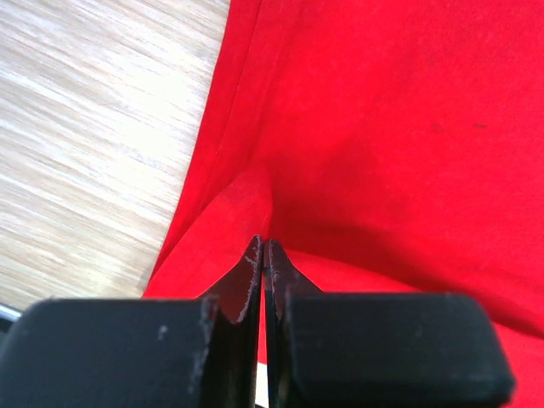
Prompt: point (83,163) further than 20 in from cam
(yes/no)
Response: No.

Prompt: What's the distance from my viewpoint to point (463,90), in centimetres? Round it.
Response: 17 cm.

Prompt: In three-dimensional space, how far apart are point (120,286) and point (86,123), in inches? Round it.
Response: 4 in.

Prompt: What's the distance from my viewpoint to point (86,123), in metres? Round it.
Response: 0.19 m.

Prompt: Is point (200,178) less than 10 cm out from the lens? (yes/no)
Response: No.

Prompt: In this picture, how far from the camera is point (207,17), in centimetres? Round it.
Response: 17 cm.

